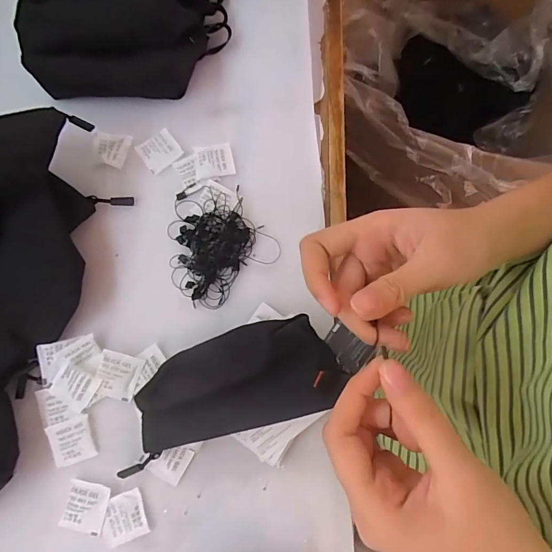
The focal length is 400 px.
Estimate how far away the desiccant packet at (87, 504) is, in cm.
35.6
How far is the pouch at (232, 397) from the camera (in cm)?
32.2
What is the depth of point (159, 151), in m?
0.43
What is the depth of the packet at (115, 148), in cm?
43.6
